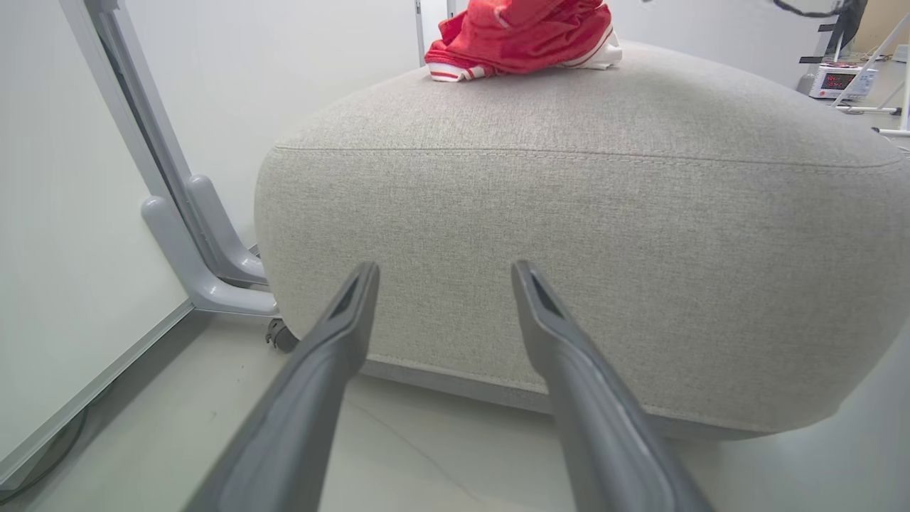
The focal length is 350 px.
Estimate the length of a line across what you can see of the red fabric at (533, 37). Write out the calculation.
Physical size ≈ 15.8 cm
Edge pixels: (442, 37), (601, 37)
Size in pixels = 601 - 442 = 159 px
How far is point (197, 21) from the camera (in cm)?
49.2
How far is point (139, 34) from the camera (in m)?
0.42
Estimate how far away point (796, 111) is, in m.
0.24
